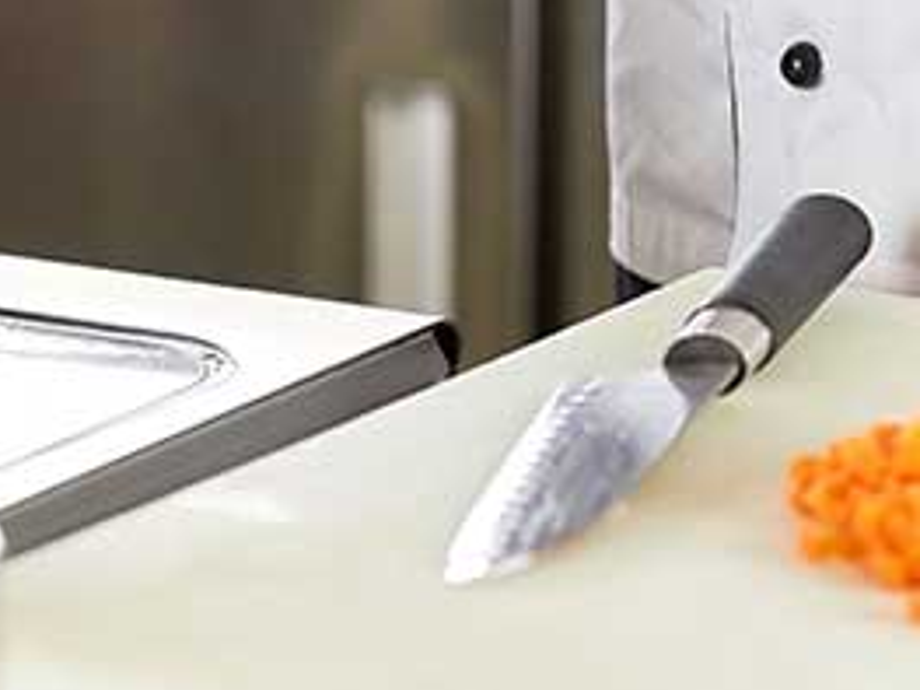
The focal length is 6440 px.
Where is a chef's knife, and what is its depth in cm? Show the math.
Position in the image: (655, 401)
Endpoints: (449, 579), (862, 211)
Size in pixels = √((862 - 449)² + (579 - 211)²) = 553 px
Real size ≈ 15.2 cm
Depth = focal length × real size / size in pixels = 6440 × 15.2 / 553 = 177.0 cm
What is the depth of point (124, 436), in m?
1.792
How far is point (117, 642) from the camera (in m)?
1.642
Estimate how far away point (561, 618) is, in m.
1.659
